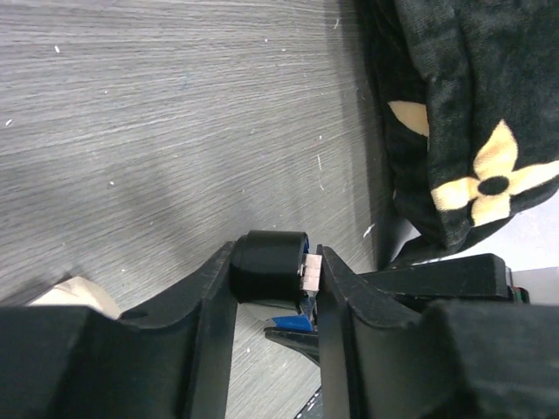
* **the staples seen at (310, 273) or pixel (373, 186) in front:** The staples seen at (310, 273).
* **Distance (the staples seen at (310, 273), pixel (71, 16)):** 17 centimetres.
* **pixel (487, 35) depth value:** 28 centimetres.
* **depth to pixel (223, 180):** 26 centimetres.
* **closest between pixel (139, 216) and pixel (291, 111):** Pixel (139, 216).
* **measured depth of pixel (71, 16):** 17 centimetres.
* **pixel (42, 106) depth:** 16 centimetres.
